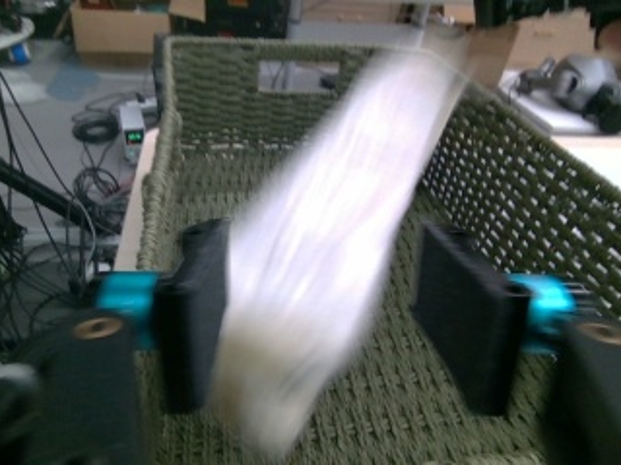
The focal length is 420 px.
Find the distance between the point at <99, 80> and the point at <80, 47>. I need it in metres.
0.20 m.
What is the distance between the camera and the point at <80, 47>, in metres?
2.14 m.
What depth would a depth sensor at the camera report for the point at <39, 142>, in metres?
1.64 m.
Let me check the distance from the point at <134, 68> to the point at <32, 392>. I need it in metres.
2.65 m.
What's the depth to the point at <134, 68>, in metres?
2.33 m.
